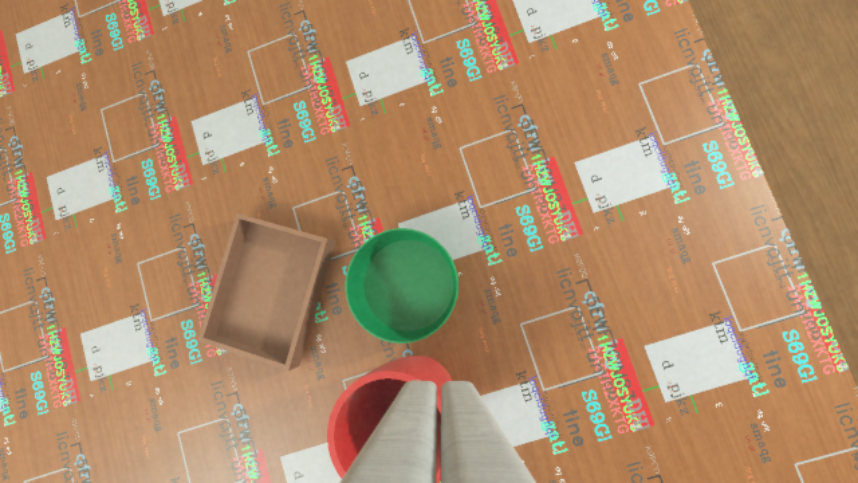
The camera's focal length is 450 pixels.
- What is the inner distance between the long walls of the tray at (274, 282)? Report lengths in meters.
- about 0.084 metres
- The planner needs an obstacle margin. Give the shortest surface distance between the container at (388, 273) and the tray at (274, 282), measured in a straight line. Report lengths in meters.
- about 0.031 metres
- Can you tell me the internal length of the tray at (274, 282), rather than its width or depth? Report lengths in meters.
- about 0.115 metres
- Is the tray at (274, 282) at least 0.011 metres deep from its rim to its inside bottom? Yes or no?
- yes
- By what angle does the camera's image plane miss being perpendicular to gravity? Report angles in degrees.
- about 9°
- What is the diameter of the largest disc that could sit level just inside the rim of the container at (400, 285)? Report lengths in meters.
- about 0.095 metres
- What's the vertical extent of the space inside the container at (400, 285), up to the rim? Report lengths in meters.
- about 0.036 metres
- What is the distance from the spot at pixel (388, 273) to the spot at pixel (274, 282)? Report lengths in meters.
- about 0.112 metres
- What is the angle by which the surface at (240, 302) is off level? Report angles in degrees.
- about 0°
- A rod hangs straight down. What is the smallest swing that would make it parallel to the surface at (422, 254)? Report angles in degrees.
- about 90°
